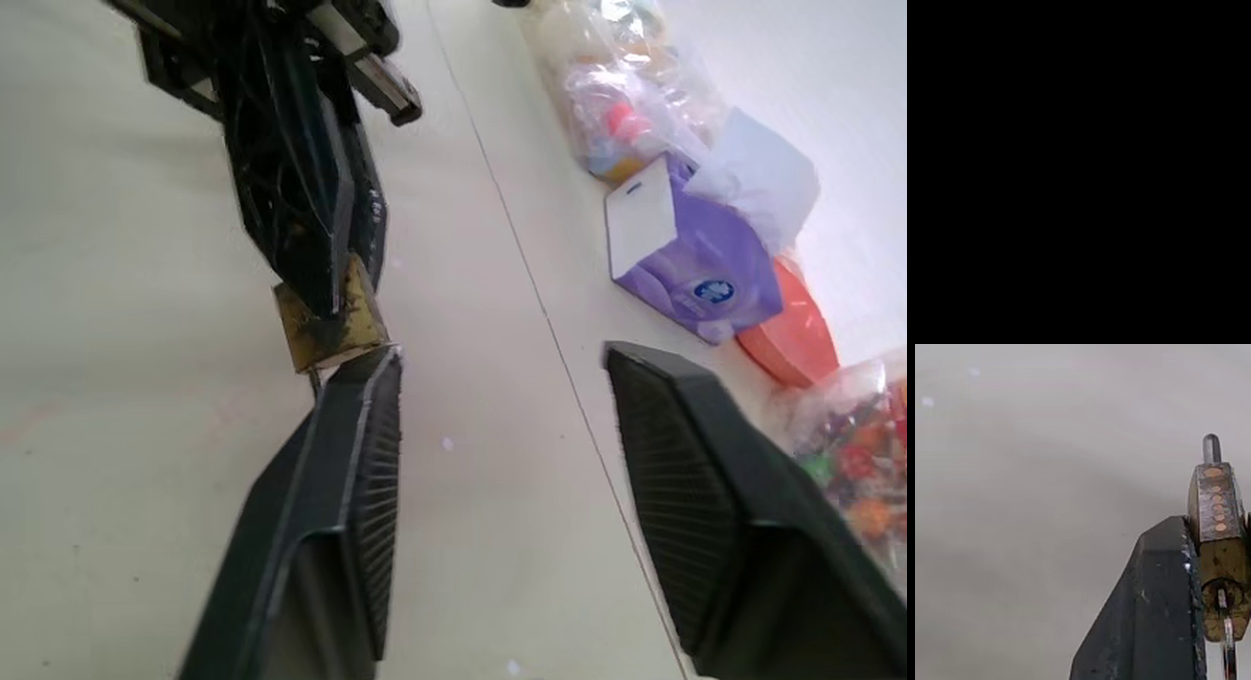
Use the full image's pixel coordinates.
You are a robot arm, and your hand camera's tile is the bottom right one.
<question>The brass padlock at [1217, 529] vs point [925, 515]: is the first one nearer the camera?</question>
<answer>Yes.</answer>
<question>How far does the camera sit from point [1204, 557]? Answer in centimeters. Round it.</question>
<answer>Point [1204, 557] sits about 9cm away.</answer>
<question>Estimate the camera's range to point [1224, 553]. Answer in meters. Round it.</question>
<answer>It's 0.09m away.</answer>
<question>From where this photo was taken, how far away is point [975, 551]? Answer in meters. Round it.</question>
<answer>Looks like 0.19m.</answer>
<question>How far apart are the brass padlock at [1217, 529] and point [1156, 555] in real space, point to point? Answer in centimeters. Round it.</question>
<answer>Around 2cm, point to point.</answer>
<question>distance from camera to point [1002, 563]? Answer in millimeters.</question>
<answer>190mm from the camera.</answer>
